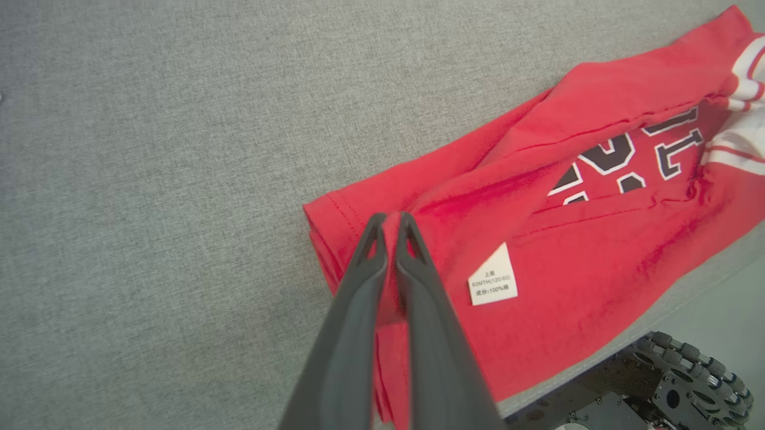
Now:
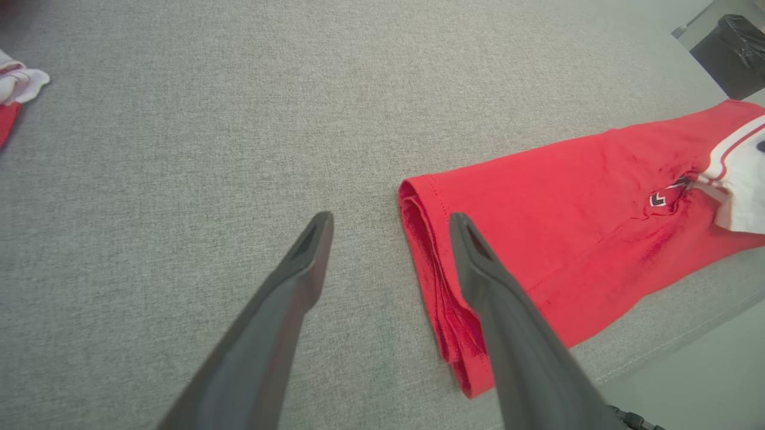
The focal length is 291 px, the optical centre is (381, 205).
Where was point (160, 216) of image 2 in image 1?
[172, 241]
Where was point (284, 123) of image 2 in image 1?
[285, 104]
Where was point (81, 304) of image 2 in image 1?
[118, 348]
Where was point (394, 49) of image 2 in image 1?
out of view
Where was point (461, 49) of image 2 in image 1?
out of view
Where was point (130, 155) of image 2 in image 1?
[119, 175]
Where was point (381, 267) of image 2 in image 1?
hidden
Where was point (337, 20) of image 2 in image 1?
out of view
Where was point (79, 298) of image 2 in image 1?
[114, 342]
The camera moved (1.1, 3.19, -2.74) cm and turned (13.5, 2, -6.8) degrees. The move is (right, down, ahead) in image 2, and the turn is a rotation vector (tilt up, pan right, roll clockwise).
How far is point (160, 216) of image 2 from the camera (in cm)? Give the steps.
In image 1: (172, 241)
Lens distortion: small
With the camera's turn undone = (172, 241) rotated by (-13.5, -2, 6.8) degrees = (138, 287)
Disparity in y = 287 - 216 = 71 px
Pixels from centre = 287 - 205 = 82 px
Depth = (focal length · move down - pixels from centre · move ahead) / disparity = (291 · 3.19 - 82 · (-2.74)) / 71 = (928.29 - (-224.68)) / 71 = 1152.97 / 71 = 16.2 cm
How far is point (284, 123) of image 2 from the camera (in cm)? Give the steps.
In image 1: (285, 104)
Lens distortion: small
With the camera's turn undone = (285, 104) rotated by (-13.5, -2, 6.8) degrees = (287, 165)
Disparity in y = 165 - 123 = 42 px
Pixels from centre = 165 - 205 = -40 px
Depth = (focal length · move down - pixels from centre · move ahead) / disparity = (291 · 3.19 - (-40) · (-2.74)) / 42 = (928.29 - 109.6) / 42 = 818.69 / 42 = 19.5 cm
